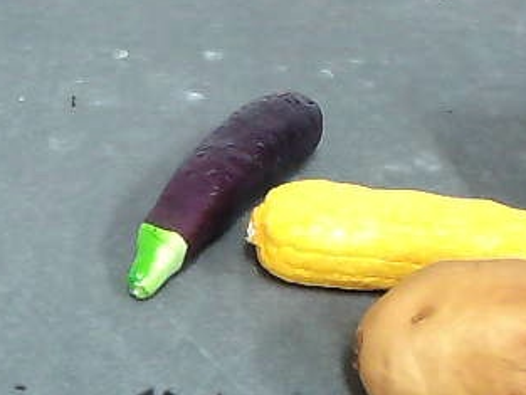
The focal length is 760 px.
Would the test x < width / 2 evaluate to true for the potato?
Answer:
No.
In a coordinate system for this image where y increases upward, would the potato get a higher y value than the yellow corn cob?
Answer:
No.
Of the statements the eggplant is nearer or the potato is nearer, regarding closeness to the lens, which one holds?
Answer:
The potato is nearer.
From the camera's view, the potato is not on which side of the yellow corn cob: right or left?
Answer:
Left.
